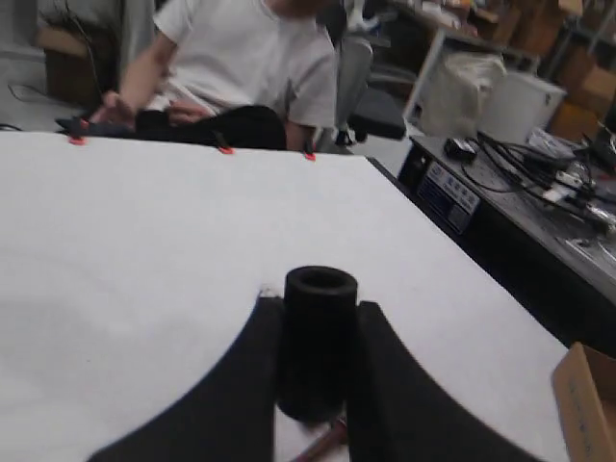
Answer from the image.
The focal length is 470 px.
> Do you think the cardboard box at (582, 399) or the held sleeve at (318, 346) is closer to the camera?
the held sleeve
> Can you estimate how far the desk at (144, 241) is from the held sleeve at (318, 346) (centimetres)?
41.3 cm
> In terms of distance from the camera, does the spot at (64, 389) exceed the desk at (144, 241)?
no
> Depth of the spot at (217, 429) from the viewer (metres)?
0.065 m
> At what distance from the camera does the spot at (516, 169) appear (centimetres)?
80.9 cm
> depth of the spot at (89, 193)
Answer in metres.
0.520 m
